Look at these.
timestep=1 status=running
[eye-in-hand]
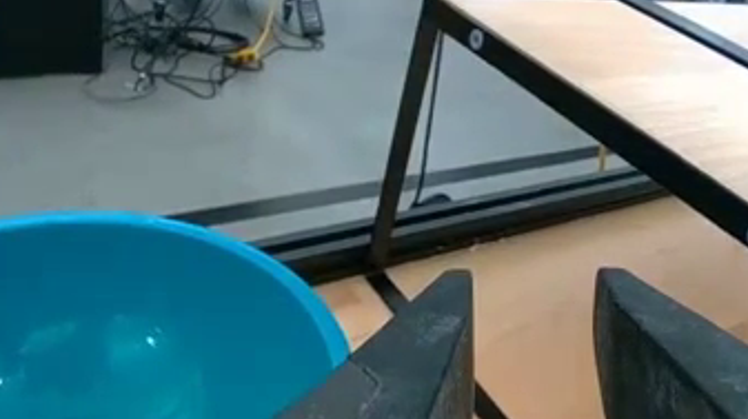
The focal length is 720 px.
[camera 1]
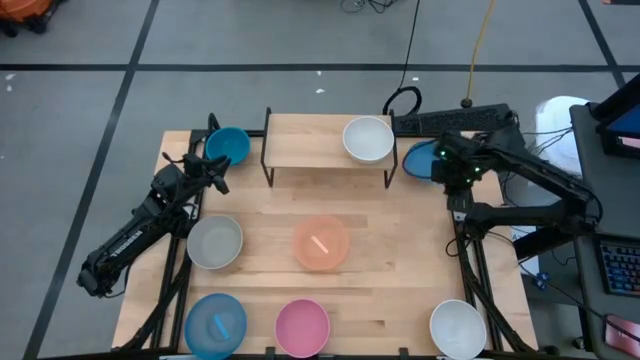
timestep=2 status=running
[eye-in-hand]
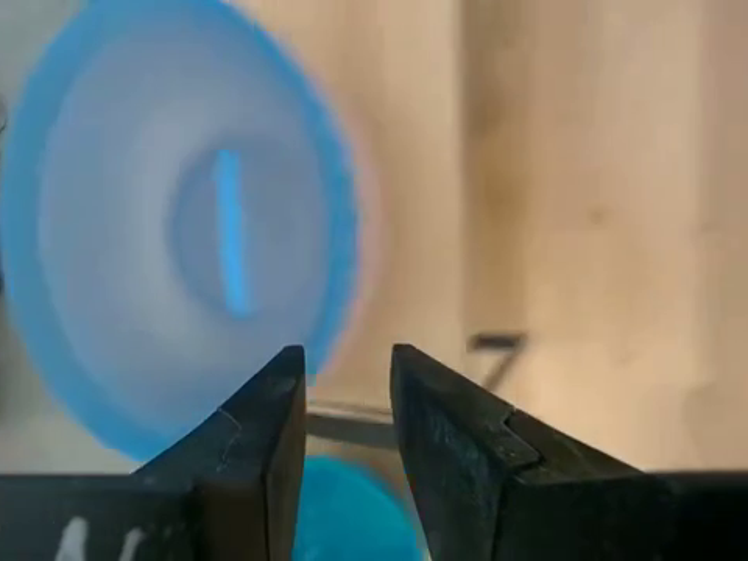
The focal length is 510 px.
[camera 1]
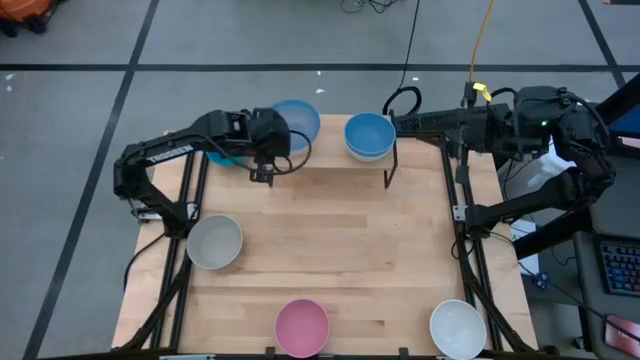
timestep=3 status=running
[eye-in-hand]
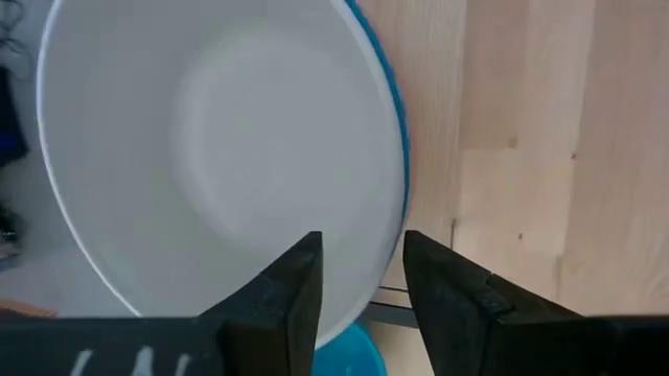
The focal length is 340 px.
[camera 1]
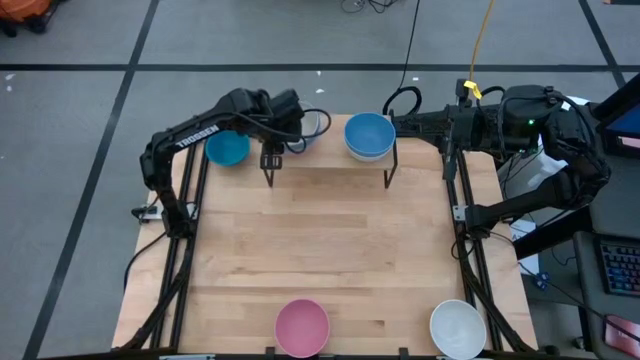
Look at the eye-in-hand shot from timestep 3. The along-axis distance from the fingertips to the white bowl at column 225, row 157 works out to 11.2 centimeters.
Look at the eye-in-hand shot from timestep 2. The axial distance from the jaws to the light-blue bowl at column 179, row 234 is 16.0 centimeters.
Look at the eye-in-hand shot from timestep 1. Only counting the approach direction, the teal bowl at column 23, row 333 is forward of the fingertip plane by 11.1 centimeters.
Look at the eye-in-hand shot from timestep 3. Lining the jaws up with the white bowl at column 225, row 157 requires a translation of 8.2 centimeters to the left and 0.3 centimeters up.
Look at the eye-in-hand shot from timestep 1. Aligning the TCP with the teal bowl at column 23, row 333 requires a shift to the left.
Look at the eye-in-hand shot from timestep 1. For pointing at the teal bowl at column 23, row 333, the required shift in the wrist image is down.
